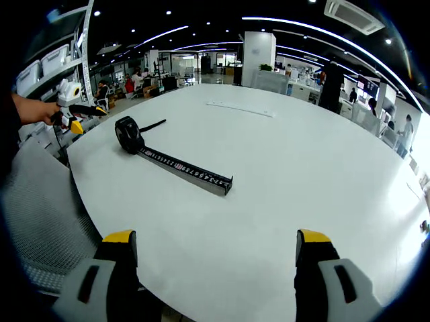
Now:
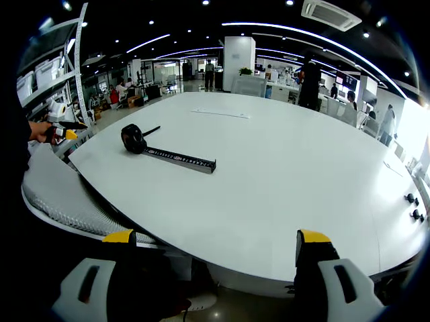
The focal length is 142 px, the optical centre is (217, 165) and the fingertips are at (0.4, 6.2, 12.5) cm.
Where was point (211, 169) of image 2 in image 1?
[225, 190]
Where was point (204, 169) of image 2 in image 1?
[215, 188]
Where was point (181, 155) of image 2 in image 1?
[184, 163]
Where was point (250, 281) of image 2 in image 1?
out of view
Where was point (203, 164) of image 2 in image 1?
[214, 181]
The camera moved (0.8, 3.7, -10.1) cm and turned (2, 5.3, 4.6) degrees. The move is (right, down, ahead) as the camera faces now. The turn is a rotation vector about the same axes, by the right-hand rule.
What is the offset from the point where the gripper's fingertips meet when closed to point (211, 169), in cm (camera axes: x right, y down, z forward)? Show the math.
Same point in image 1: (225, 190)
Lens distortion: small
Without the rotation = (225, 190) rotated by (-2, -5.3, -4.6) degrees = (214, 195)
Parallax in y = 195 − 169 = 26 px
Pixels from centre = 195 − 165 = 30 px
Depth = (focal length × move down − pixels from centre × move ahead) ÷ parallax = (142 × 3.7 − 30 × (-10.1)) ÷ 26 = (525.4 − (-303)) ÷ 26 = 828.4 ÷ 26 = 31.9 cm
Right of the camera = (x − centre x) × depth ÷ focal length = (211 − 217) × 31.9 ÷ 142 = -1.3 cm
Down from the camera = (y − centre y) × depth ÷ focal length = (169 − 165) × 31.9 ÷ 142 = 0.9 cm
From the fingertips = (right, down, depth) − fingertips = (-1.3, 0.9, 31.9) − (0.4, 6.2, 12.5) = (-1.7, -5.3, 19.4) cm
Would closing now pinch that exact spot? no
